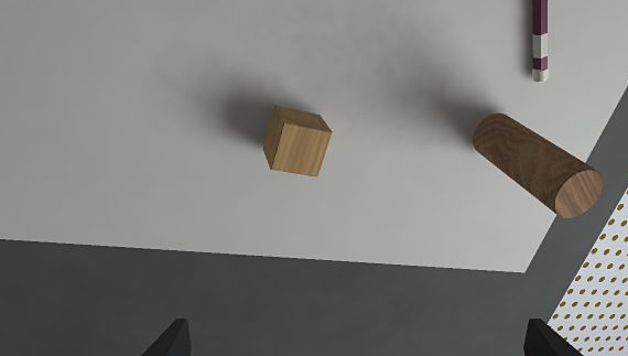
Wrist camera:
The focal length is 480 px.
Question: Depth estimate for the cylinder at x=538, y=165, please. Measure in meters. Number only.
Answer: 0.251

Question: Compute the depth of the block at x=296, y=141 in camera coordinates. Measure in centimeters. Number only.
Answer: 24.8

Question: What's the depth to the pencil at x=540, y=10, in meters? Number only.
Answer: 0.267

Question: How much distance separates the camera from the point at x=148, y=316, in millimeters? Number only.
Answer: 312

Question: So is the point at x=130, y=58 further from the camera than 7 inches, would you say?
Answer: yes

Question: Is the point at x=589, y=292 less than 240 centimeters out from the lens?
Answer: yes

